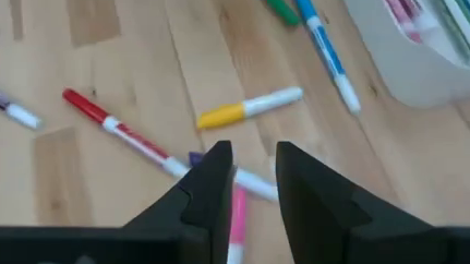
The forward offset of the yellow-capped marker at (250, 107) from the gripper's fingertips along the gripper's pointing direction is 0.16 m.
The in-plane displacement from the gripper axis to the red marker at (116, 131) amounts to 0.09 m to the left and 0.07 m down.
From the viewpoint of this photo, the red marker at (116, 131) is 0.27 m away.
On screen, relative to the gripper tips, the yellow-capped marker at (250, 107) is higher.
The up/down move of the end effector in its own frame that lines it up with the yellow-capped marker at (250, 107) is 0.05 m down.
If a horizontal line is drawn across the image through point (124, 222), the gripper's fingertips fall above it.
